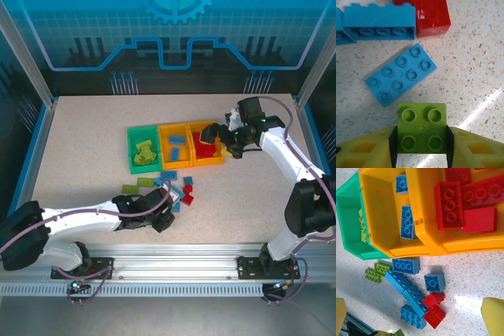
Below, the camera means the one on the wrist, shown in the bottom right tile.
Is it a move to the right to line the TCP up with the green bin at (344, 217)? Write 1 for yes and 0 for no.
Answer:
0
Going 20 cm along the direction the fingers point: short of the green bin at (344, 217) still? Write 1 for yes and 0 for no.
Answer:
1
